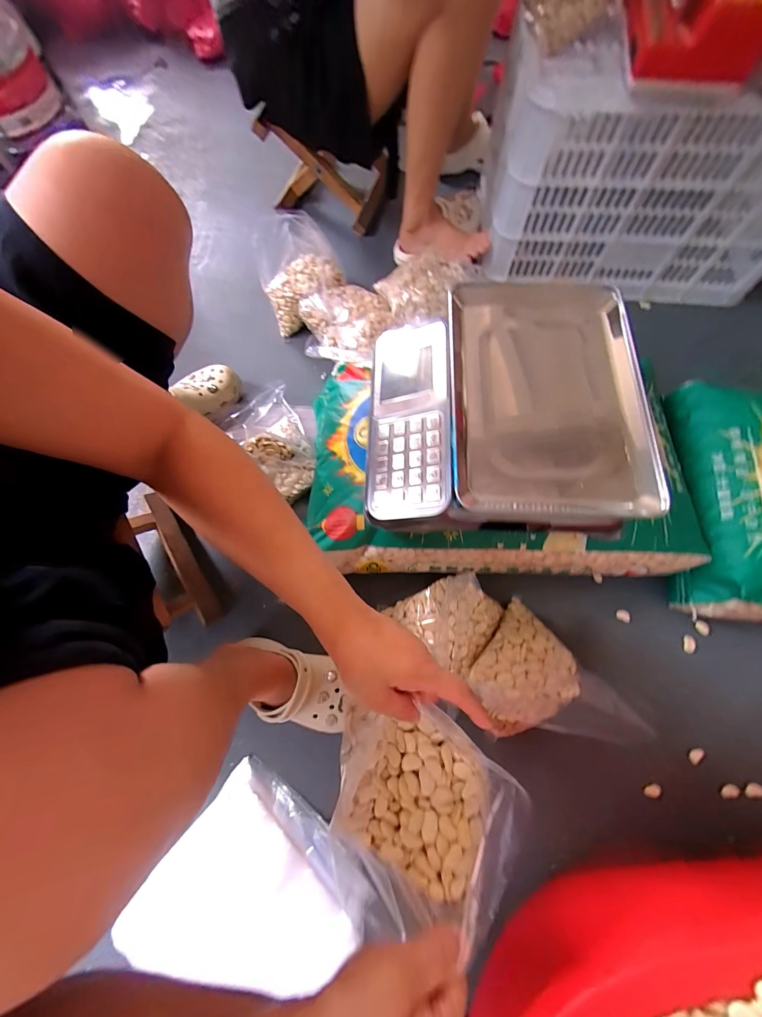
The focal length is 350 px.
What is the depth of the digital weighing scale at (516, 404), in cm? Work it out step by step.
Edge pixels: (367, 445), (659, 445)
Actual span ≈ 39.7 cm
Apparent span = 659 − 367 = 292 px
Distance = focal length × actual span / apparent span = 350 × 39.7 / 292 = 47.6 cm
